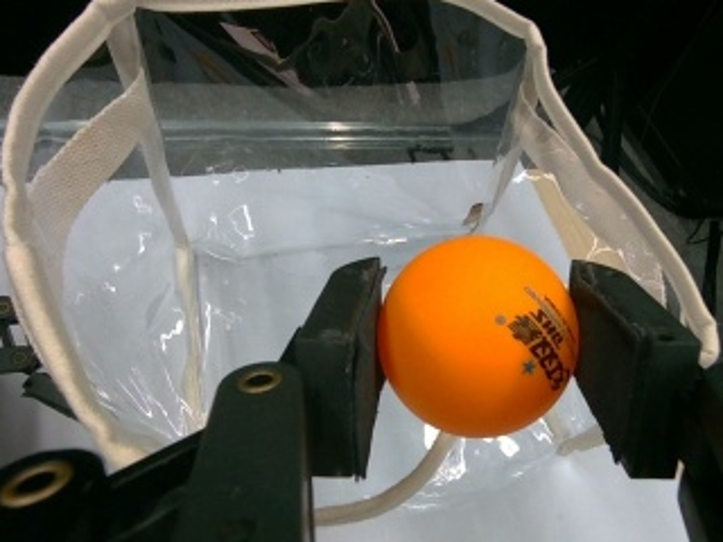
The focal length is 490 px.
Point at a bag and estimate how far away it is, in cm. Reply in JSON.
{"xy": [274, 170], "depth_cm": 42.0}
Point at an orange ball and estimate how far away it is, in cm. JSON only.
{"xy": [477, 333], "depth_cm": 8.3}
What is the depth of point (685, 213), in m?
1.530
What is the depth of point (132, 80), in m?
0.207
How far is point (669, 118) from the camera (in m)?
1.381
